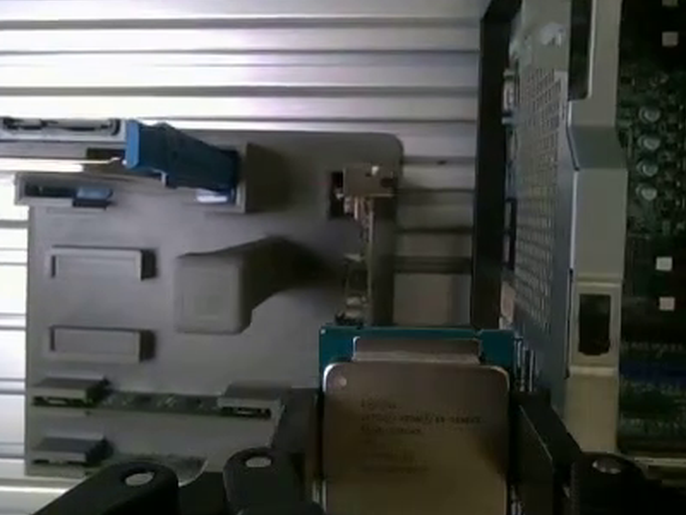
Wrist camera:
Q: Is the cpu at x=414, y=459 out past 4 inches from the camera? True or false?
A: true
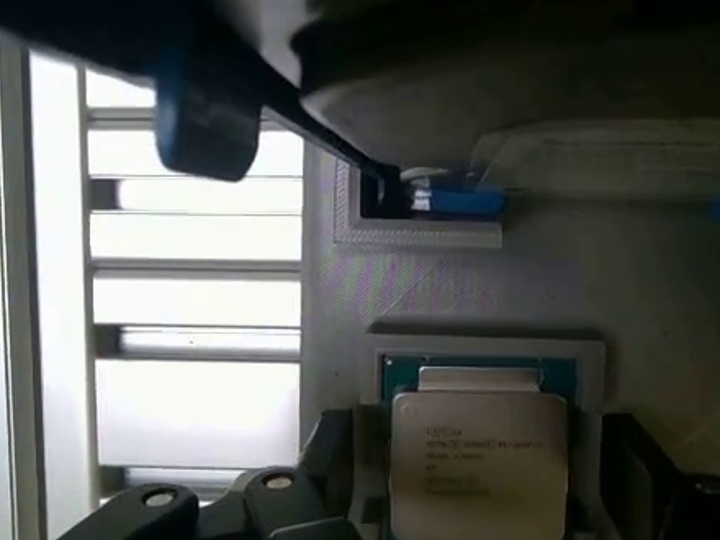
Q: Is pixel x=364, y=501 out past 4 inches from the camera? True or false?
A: true
